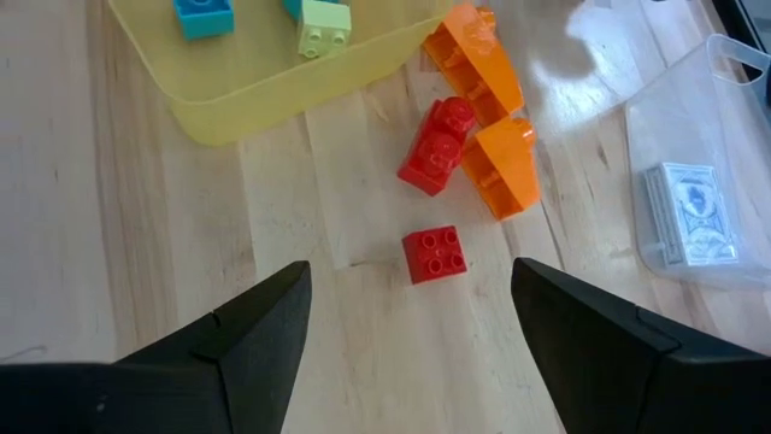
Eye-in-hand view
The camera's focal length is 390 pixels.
Q1. From the tips of the fingers, how far forward along the approach axis is the card pack? Use a full sentence.
A1. The forward distance from the fingertips along the gripper's axis to the card pack is 0.218m.

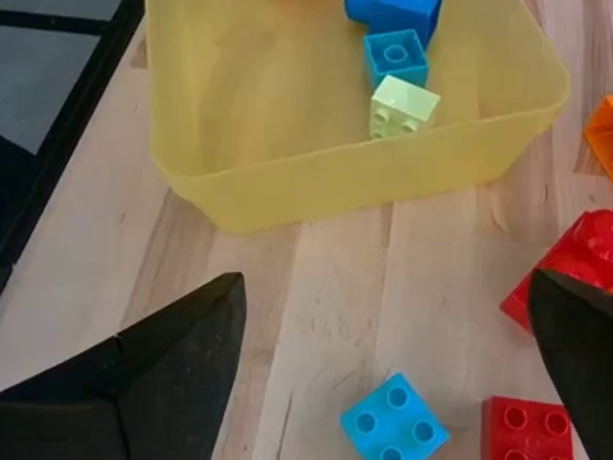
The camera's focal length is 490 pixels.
Q2. From the tips of the fingers, how far forward along the approach axis is the red brick at pixel (525,439)? Use a full sentence.
A2. The forward distance from the fingertips along the gripper's axis to the red brick at pixel (525,439) is 0.050m.

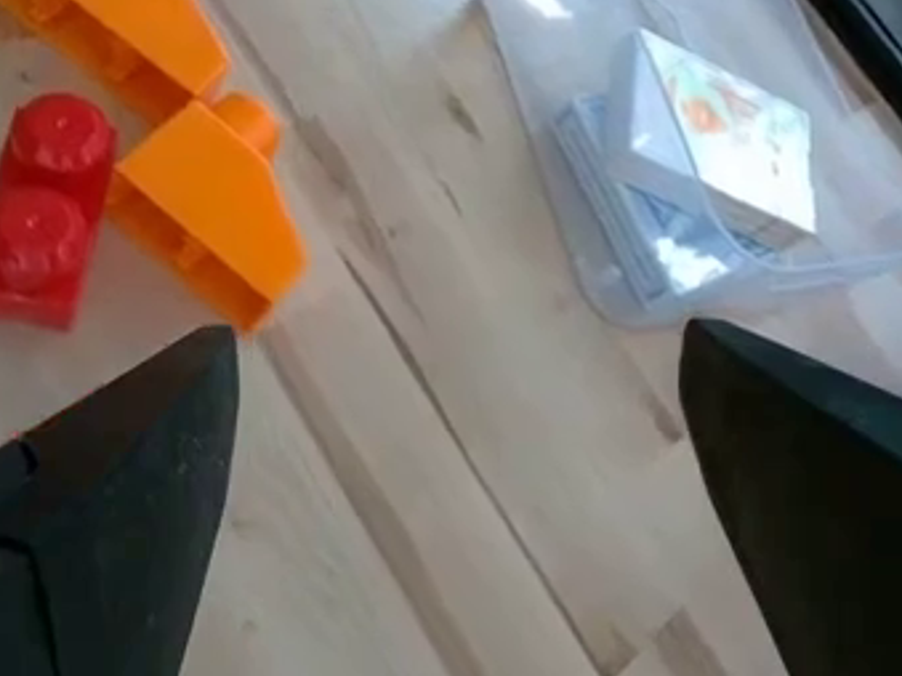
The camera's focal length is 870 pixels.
Q3. From the tips of the fingers, how far forward along the approach axis is the red brick at pixel (35,216)? Use a full sentence.
A3. The forward distance from the fingertips along the gripper's axis to the red brick at pixel (35,216) is 0.122m.

